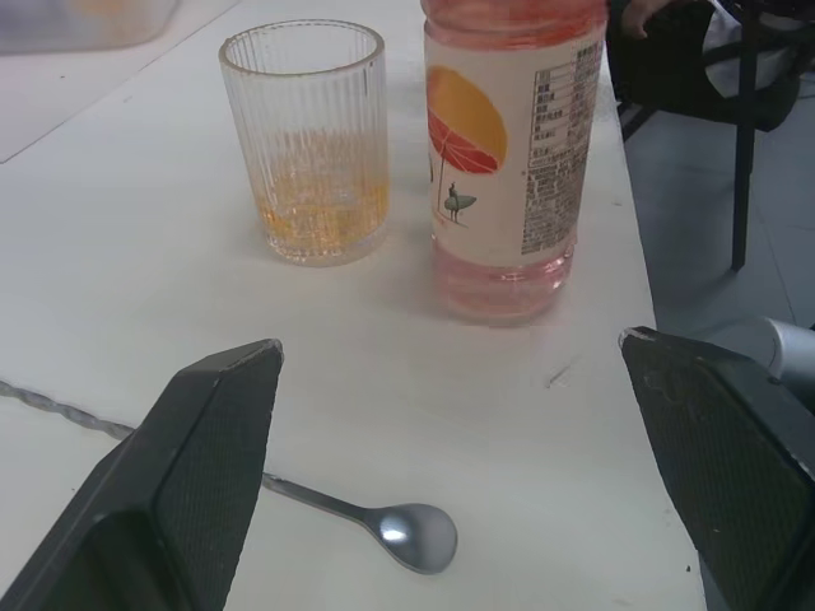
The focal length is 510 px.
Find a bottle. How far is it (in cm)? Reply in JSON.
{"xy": [513, 64], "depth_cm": 15.3}
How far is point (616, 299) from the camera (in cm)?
24.0
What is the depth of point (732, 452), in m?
0.068
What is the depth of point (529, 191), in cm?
18.2
